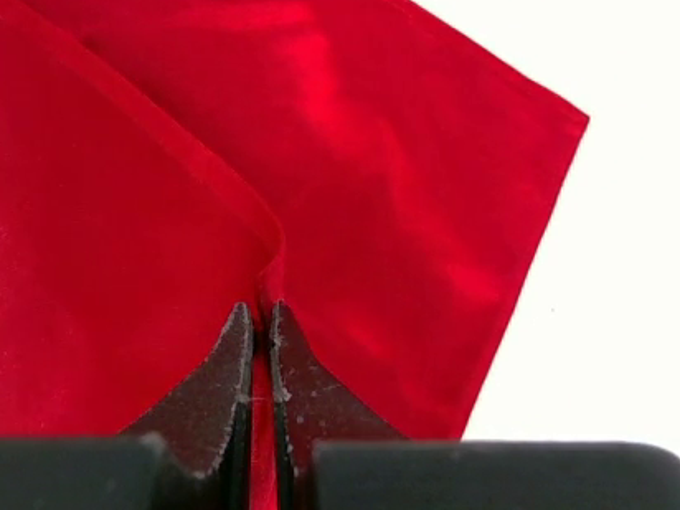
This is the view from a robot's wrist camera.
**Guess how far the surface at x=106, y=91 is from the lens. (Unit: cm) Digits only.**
21.0

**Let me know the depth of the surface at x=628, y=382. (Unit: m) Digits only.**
0.309

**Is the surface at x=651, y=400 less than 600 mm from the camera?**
Yes.

